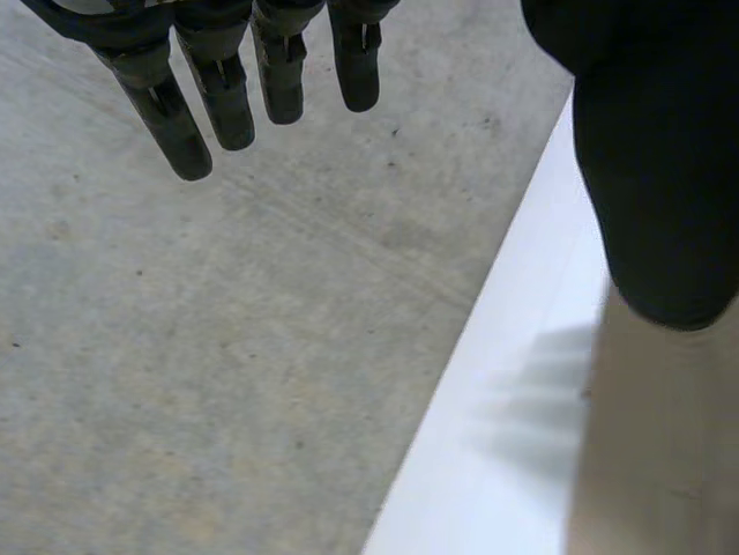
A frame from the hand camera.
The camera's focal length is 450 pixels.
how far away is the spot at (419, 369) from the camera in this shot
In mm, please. approx. 472mm
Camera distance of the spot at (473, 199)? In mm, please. approx. 519mm
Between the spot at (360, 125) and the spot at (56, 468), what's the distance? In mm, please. approx. 450mm
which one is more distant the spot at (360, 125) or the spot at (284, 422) the spot at (360, 125)
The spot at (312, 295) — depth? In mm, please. approx. 467mm
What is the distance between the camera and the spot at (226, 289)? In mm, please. approx. 454mm
